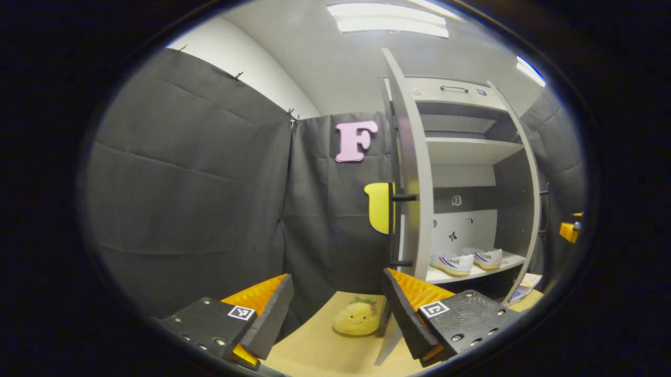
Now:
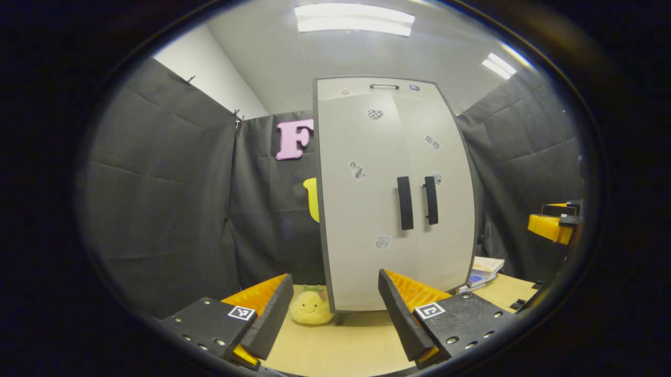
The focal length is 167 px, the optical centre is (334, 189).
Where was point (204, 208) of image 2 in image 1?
[256, 207]
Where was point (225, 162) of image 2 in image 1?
[281, 161]
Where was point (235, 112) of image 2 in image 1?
[289, 111]
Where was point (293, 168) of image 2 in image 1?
[353, 172]
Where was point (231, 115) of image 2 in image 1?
[285, 114]
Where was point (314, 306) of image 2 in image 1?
[362, 318]
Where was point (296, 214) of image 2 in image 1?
[354, 220]
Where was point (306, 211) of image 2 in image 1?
[366, 218]
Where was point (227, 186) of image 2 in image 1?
[282, 186]
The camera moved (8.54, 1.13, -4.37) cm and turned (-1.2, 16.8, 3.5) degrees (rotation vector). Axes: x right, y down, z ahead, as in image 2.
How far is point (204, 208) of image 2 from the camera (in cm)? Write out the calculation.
In image 1: (256, 207)
Lens distortion: too large to triangulate
Depth ≈ 75.1 cm
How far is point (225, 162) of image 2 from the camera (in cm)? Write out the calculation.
In image 1: (281, 161)
Lens distortion: too large to triangulate
Depth ≈ 100.1 cm
